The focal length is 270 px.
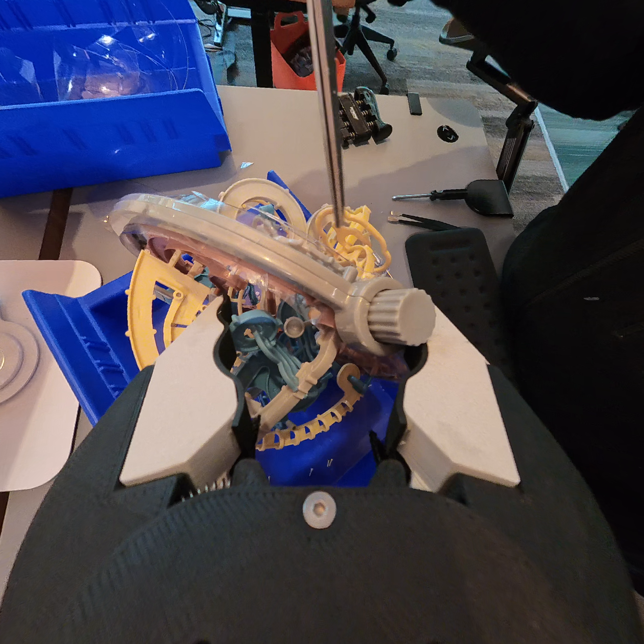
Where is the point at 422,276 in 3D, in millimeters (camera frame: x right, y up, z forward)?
(123, 56, 330)

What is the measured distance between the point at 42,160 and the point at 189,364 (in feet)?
1.22

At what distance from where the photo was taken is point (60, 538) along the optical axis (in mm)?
49

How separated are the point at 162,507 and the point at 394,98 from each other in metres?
0.57

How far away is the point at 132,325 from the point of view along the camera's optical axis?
135 millimetres

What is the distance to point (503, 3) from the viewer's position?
21.8 centimetres

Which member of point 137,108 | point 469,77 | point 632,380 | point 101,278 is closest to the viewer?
point 632,380

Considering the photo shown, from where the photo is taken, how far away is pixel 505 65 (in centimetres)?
26.3

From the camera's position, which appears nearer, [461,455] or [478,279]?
[461,455]

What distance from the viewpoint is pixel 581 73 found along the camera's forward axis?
0.24 meters

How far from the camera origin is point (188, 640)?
3.6 centimetres

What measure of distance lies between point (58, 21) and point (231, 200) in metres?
0.44

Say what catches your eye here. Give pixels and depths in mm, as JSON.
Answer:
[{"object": "small blue bin", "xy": [79, 334], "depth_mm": 212}, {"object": "grey ribbed knob", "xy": [400, 317], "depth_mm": 85}, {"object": "desk", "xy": [285, 139], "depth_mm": 387}, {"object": "thin metal rod", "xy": [329, 122], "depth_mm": 96}]

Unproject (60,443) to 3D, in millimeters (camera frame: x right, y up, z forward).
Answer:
(-244, -114, 252)

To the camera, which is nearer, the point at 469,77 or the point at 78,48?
the point at 78,48

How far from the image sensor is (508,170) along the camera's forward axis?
0.41 meters

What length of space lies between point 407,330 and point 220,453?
2.51 inches

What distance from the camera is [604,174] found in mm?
218
